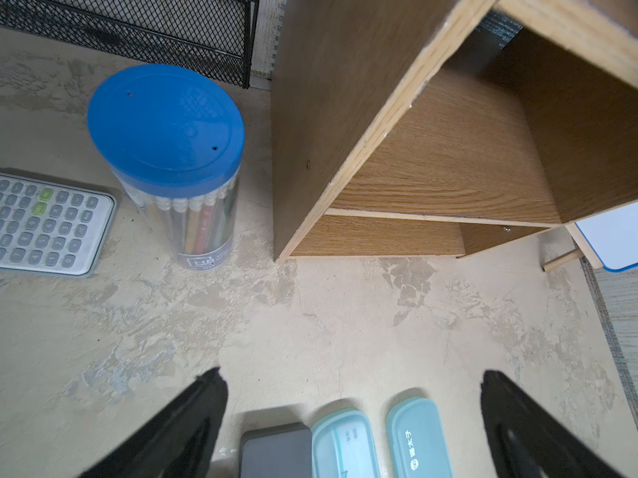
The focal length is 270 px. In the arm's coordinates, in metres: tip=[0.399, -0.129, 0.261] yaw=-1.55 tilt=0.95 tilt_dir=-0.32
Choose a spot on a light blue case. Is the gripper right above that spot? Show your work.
Light blue case: pixel (414, 427)
Spot straight below the gripper: (263, 364)
Gap right in the picture ≈ 0.187 m
Gap up in the picture ≈ -0.068 m
Picture right, in the arm's axes = (cos(yaw), sin(yaw)) = (cos(-1.55), sin(-1.55)) = (0.021, -1.000)
Picture up, in the arm's axes = (-sin(yaw), cos(yaw)) = (1.000, 0.021)
Move = gap right × picture right + gap up × picture up = 0.187 × (0.021, -1.000) + (-0.068) × (1.000, 0.021) = (-0.064, -0.188) m
New position = tip + move = (0.399, -0.129) + (-0.064, -0.188) = (0.335, -0.317) m
Distance to move = √((-0.064)² + (-0.188)²) = 0.199 m
Lined up (within 0.02 m)? 0.199 ≥ 0.02, so no
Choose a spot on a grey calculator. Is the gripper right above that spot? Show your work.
Grey calculator: pixel (48, 221)
Spot straight below the gripper: (263, 364)
Gap right in the picture ≈ -0.210 m
Gap up in the picture ≈ 0.116 m
Picture right, in the arm's axes = (cos(yaw), sin(yaw)) = (cos(-1.55), sin(-1.55)) = (0.021, -1.000)
Picture up, in the arm's axes = (-sin(yaw), cos(yaw)) = (1.000, 0.021)
Move = gap right × picture right + gap up × picture up = -0.210 × (0.021, -1.000) + 0.116 × (1.000, 0.021) = (0.112, 0.212) m
New position = tip + move = (0.399, -0.129) + (0.112, 0.212) = (0.511, 0.083) m
Distance to move = √(0.112² + 0.212²) = 0.240 m
Lined up (within 0.02 m)? 0.240 ≥ 0.02, so no
